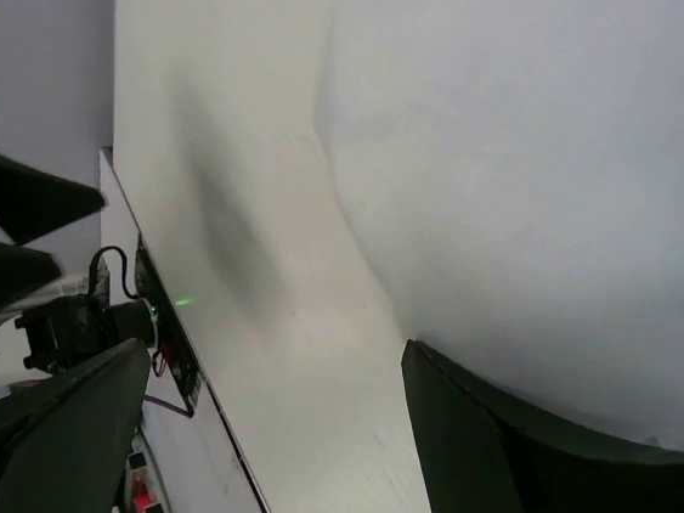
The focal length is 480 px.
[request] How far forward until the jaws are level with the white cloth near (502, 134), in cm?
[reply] 7.4
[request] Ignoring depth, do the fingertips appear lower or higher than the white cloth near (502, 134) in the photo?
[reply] lower
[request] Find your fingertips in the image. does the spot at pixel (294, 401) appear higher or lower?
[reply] lower
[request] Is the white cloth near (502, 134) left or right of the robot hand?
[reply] right
